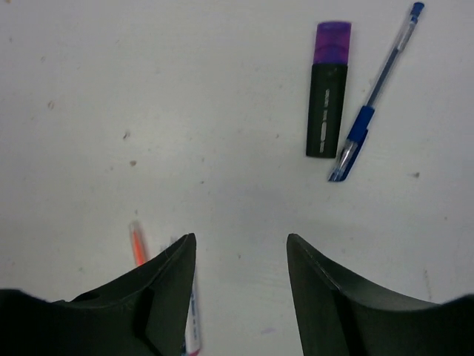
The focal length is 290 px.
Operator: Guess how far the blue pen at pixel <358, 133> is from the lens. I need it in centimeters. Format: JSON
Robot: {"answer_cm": 23.1}
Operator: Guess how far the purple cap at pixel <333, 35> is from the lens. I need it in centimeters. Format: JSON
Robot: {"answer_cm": 22.2}
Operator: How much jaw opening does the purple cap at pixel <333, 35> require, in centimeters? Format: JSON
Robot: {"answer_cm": 2.5}
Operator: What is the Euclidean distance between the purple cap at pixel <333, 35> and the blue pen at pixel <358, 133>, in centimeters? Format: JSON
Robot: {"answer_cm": 7.8}
